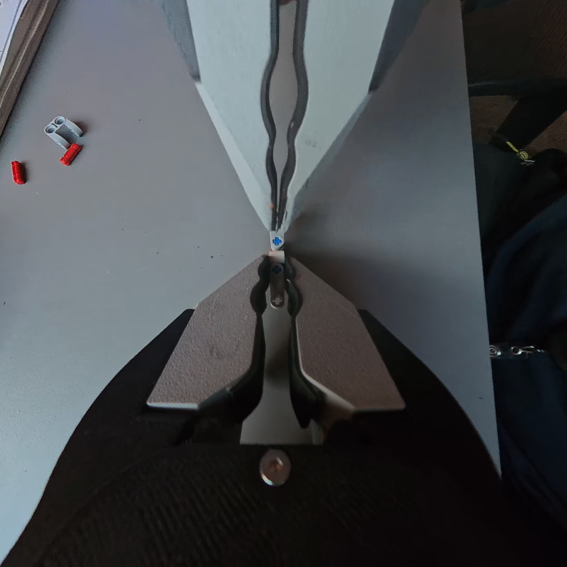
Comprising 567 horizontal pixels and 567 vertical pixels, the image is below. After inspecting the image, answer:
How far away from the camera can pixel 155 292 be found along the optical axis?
0.486ft

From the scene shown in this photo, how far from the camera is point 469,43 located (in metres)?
0.23

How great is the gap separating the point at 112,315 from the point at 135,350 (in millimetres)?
24

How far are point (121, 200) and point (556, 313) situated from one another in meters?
0.29

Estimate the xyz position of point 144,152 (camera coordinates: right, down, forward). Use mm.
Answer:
(-92, -86, 170)

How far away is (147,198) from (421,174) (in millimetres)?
176

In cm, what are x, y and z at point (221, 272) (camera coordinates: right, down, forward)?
(-3.7, -0.6, 15.2)

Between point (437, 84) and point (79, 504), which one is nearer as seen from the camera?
point (79, 504)

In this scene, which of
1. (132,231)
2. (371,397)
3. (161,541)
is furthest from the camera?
(132,231)

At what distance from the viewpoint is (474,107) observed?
1.00 metres

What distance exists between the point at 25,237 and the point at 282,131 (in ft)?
0.57

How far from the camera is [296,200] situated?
4.53 inches

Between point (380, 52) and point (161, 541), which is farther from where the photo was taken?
point (380, 52)

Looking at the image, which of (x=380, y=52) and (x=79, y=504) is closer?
(x=79, y=504)

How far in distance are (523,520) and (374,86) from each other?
337 mm

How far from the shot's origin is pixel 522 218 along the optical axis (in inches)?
9.61

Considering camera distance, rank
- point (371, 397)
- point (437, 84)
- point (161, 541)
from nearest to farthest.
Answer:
point (161, 541) < point (371, 397) < point (437, 84)

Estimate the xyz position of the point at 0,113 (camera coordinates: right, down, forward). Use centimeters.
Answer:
(-18.7, -11.2, 16.8)

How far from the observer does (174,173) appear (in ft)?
0.55

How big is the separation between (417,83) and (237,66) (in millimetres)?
169

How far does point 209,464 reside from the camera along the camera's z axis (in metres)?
0.05

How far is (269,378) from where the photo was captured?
138 mm

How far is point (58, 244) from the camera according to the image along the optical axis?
0.15 m
